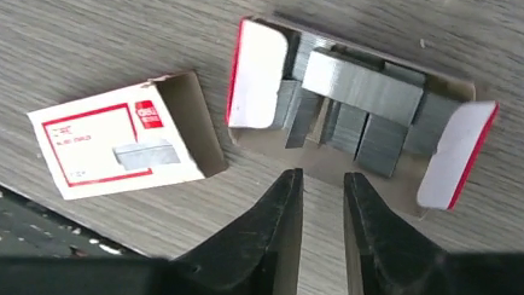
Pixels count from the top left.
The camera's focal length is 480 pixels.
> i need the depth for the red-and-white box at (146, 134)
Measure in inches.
6.3 in.
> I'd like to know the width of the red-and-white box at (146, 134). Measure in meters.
0.036 m.
